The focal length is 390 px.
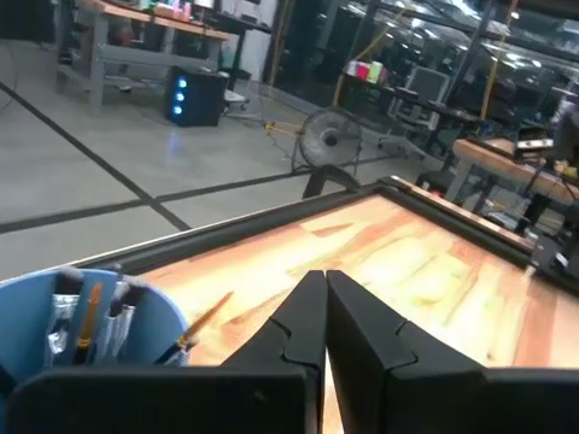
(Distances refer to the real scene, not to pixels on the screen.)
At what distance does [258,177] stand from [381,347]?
116.92 inches

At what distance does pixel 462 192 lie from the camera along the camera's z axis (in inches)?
77.17

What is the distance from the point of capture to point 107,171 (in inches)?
94.87

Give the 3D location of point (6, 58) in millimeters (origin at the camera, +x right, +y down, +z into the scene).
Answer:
(-2700, -1514, 3747)

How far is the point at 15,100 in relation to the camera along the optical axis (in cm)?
299.1

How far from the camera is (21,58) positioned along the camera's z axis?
12.755 ft

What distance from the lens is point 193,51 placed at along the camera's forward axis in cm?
356.8

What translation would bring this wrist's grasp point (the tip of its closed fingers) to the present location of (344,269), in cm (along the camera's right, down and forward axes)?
(5.8, 4.7, 38.9)

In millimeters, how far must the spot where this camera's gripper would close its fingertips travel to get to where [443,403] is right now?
66

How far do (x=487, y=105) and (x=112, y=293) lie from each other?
4557 millimetres

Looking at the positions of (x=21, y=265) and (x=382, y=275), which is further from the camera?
(x=21, y=265)

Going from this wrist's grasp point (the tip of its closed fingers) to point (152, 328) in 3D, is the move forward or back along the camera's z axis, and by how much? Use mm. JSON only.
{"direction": "forward", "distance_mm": 74}

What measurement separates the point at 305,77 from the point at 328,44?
47.8 cm

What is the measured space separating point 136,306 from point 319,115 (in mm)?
3281

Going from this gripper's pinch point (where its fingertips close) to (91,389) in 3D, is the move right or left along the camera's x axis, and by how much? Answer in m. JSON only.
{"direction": "left", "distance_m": 0.029}

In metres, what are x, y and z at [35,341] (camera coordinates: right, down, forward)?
(-0.112, 0.055, 0.172)

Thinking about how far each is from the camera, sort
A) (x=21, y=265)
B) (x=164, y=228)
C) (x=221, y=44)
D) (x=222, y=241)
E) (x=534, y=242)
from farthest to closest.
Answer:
(x=221, y=44) → (x=164, y=228) → (x=21, y=265) → (x=534, y=242) → (x=222, y=241)

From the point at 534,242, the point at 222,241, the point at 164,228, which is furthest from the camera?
the point at 164,228

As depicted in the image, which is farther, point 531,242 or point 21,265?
point 21,265

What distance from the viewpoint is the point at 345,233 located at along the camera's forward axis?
596 millimetres

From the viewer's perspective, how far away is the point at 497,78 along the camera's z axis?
3.957 meters

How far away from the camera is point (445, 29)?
408.3 cm

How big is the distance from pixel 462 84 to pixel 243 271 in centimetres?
438.7

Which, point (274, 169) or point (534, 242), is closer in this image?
point (534, 242)

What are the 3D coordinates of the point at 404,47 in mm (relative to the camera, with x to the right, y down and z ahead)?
(1273, -1871, 4292)

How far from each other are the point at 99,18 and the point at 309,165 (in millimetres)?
1955

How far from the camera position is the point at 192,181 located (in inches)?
103.62
